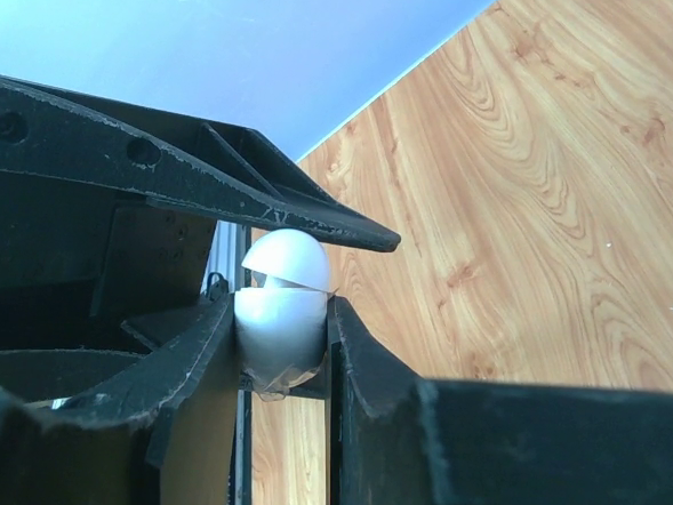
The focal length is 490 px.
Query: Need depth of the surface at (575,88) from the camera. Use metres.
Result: 0.458
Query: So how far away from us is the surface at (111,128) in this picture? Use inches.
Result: 5.0
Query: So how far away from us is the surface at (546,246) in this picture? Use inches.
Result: 16.1
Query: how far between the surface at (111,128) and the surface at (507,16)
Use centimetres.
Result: 55.6
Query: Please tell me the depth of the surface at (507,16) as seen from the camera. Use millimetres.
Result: 564
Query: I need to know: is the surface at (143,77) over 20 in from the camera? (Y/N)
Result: Y
